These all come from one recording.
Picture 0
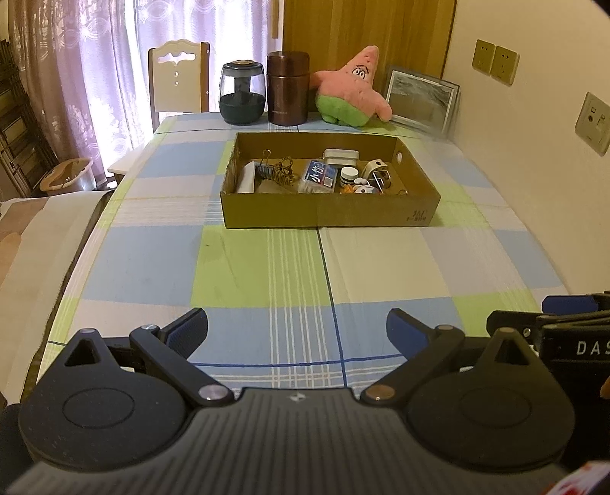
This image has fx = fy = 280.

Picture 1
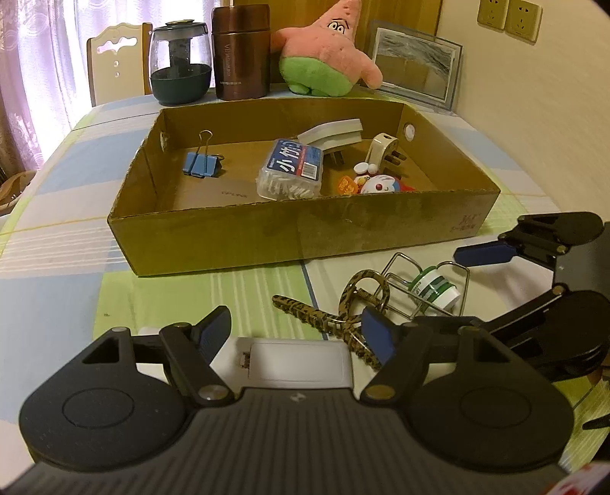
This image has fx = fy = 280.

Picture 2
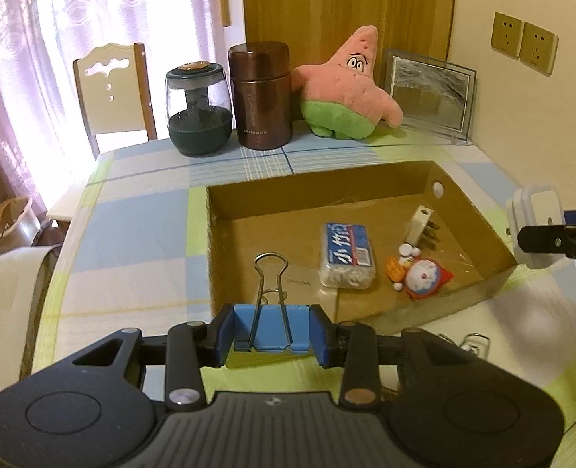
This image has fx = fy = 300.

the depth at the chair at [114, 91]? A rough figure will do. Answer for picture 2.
97 centimeters
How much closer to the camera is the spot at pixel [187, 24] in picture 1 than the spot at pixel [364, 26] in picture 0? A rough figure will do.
24 centimeters
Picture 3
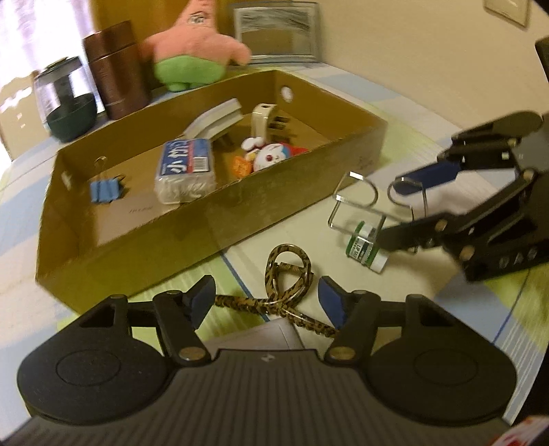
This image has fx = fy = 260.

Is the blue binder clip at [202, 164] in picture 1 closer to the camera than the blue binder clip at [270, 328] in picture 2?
no
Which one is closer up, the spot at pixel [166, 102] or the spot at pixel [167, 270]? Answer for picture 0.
the spot at pixel [167, 270]
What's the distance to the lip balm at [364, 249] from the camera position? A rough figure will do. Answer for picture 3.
18 centimeters
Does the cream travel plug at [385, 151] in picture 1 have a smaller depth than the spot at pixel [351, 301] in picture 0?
yes
